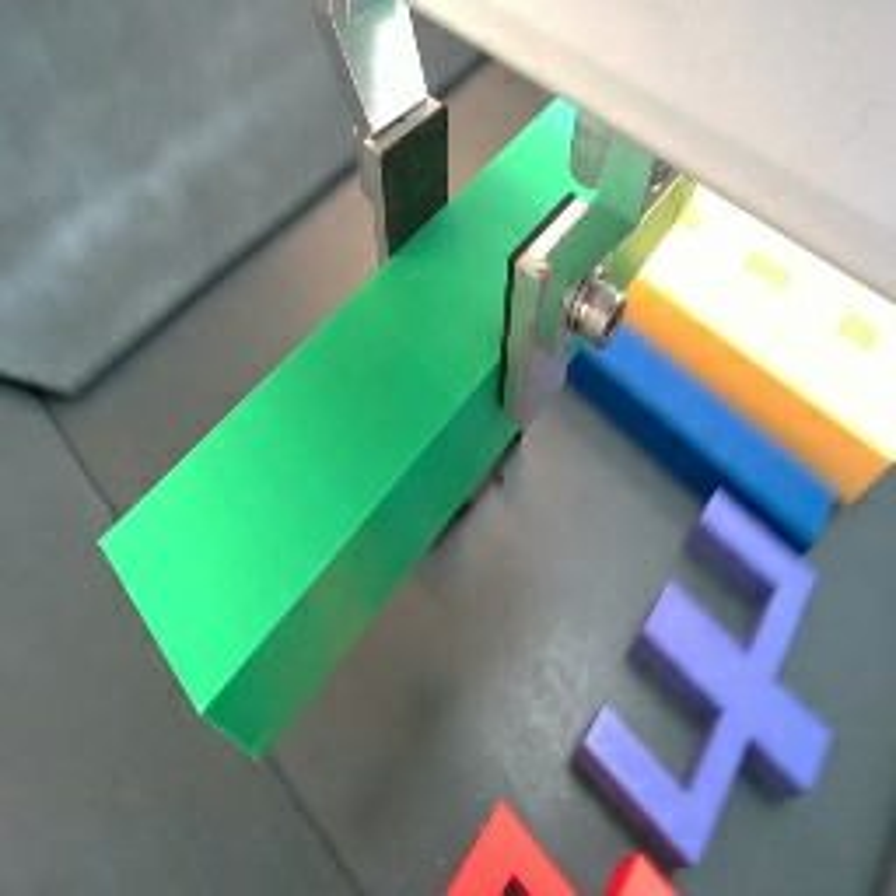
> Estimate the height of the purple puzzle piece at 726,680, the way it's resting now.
Approximately 1.2 inches.
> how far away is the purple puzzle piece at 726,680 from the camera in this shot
Approximately 12.0 inches.
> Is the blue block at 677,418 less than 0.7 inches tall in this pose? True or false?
False.
